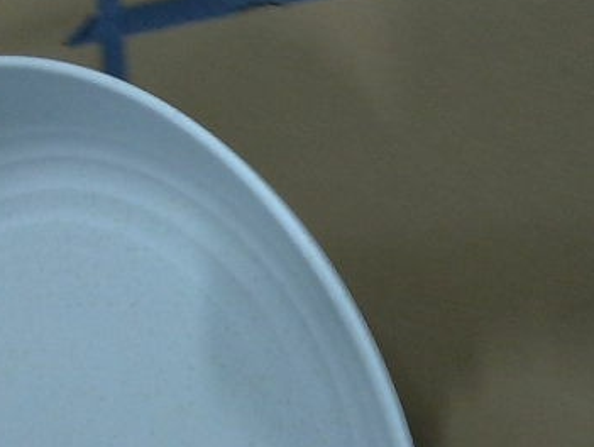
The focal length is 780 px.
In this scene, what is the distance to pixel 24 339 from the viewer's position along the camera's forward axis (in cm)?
21.9

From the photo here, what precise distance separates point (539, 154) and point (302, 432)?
0.331 ft

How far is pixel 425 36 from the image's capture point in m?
0.230

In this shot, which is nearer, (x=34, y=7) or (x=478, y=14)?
(x=478, y=14)

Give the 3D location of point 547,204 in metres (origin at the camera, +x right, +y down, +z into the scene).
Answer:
(0.071, -0.005, 0.218)

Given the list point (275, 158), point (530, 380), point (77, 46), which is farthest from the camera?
point (77, 46)

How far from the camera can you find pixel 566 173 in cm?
21.6

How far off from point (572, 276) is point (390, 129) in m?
0.069

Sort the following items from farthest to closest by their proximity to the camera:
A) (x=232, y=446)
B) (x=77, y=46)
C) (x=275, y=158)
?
(x=77, y=46), (x=275, y=158), (x=232, y=446)

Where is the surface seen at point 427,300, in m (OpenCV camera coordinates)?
(0.038, 0.023, 0.230)

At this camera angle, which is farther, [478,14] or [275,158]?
[275,158]

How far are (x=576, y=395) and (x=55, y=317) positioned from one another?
5.62 inches

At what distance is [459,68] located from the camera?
22.6cm

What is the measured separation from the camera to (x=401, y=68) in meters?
0.233

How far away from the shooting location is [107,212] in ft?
0.687

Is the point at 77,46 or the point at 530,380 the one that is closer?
the point at 530,380

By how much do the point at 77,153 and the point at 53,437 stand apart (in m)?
0.075

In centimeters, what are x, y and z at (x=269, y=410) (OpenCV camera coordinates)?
(-0.6, 4.5, 19.3)

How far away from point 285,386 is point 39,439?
7.2cm

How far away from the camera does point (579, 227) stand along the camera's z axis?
21.4 cm

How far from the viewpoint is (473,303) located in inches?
8.88

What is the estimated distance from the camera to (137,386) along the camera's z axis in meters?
0.203

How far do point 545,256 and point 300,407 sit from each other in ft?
0.269
